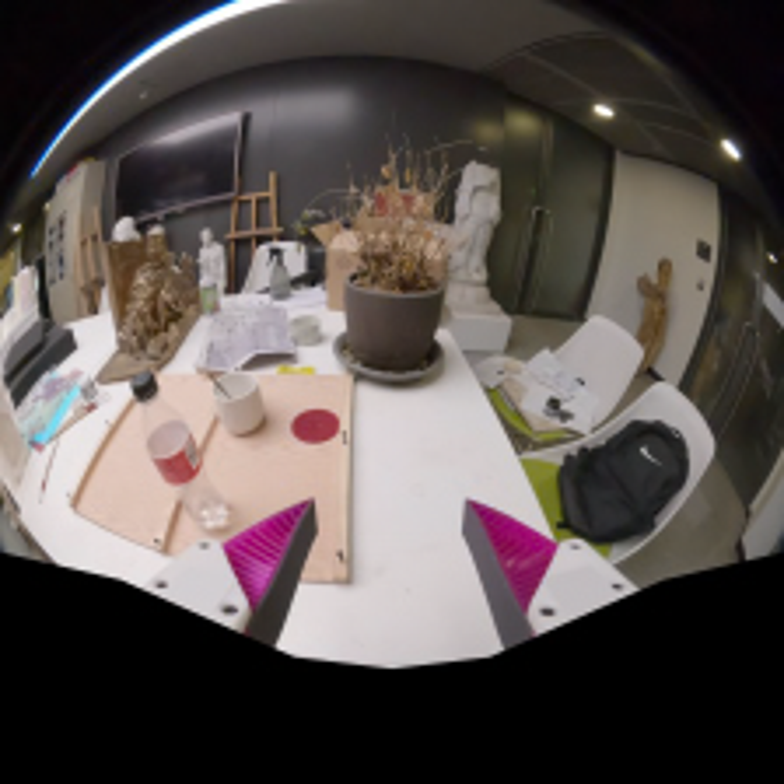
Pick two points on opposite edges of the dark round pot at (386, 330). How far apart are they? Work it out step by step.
True span ≈ 19.0 cm
Edge pixels: (348, 321), (435, 331)
Span in the image = √((435 - 348)² + (331 - 321)²) = 88 px
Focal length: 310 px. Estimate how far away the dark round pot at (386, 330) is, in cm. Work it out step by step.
Depth = focal length × true span / span in the image = 310 × 19.0 / 88 = 66.9 cm
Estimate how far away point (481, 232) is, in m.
2.035
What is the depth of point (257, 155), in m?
1.745
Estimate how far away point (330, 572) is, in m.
0.330
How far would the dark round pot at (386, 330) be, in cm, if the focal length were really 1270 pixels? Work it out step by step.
Depth = focal length × true span / span in the image = 1270 × 19.0 / 88 = 274.2 cm
